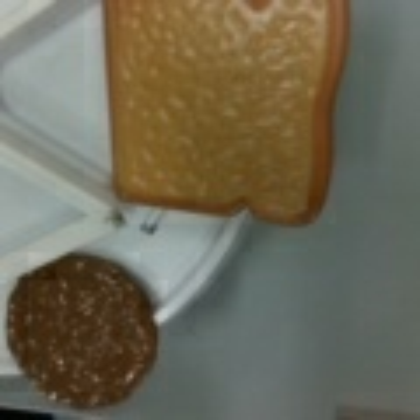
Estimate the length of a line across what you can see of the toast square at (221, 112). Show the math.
True span ≈ 7.9 cm
Endpoints: (110, 112), (330, 112)
Span in pixels = 330 - 110 = 220 px
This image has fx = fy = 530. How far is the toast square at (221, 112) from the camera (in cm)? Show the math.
Distance from the camera = focal length × true span / span in pixels = 530 × 7.9 / 220 = 19.0 cm
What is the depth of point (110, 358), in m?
0.239
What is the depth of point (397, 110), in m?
0.278
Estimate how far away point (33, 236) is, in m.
0.232
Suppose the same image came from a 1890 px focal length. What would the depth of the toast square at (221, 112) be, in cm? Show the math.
Distance from the camera = focal length × true span / span in pixels = 1890 × 7.9 / 220 = 67.9 cm
